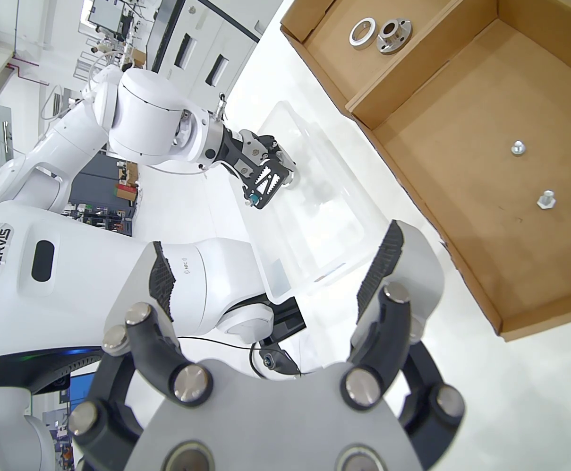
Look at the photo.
Operator: Would you say the surface at (330, 330) or the surface at (170, 205) is farther from the camera?
Robot: surface at (170, 205)
Operator: What depth would a depth sensor at the camera report for the surface at (342, 7) in millimeters?
Robot: 417
Operator: Compute the depth of the surface at (309, 2) in camera coordinates. Give it in millimeters.
Robot: 424
Operator: For the surface at (345, 36) and the surface at (153, 305), how much farther from the camera is the first in millimeters?
Robot: 327
Operator: How far is the surface at (471, 214) from me, looking through this camera in millimeters?
Robot: 263
